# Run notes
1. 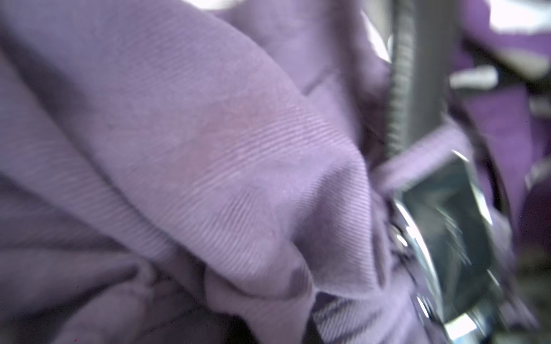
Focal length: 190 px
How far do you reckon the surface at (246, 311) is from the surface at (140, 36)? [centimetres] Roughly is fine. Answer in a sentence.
A straight line from the surface at (246, 311) to the surface at (140, 36) would be 8 centimetres long.
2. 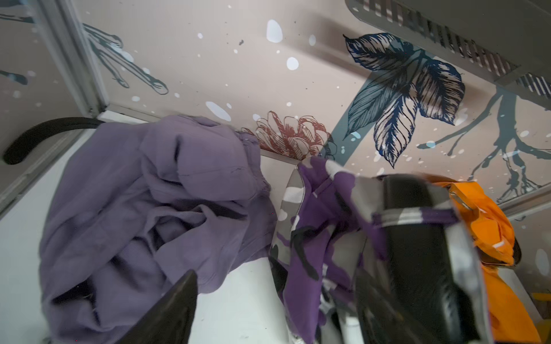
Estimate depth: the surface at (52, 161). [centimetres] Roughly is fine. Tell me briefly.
The depth of the surface at (52, 161) is 34 centimetres.
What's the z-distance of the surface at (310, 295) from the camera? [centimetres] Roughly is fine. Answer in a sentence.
Looking through the camera, the surface at (310, 295) is about 17 centimetres away.
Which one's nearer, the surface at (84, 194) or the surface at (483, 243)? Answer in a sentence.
Of the surface at (84, 194) and the surface at (483, 243), nearest the camera position is the surface at (84, 194).
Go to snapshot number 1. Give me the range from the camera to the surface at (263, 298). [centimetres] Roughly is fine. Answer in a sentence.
Seen from the camera, the surface at (263, 298) lies at a depth of 7 centimetres.
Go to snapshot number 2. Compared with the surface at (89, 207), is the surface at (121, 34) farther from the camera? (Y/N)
Y
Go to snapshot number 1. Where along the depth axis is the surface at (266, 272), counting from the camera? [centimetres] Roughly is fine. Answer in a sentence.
Seen from the camera, the surface at (266, 272) lies at a depth of 7 centimetres.
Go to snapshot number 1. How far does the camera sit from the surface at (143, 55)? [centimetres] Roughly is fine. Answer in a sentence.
The distance from the camera to the surface at (143, 55) is 6 centimetres.
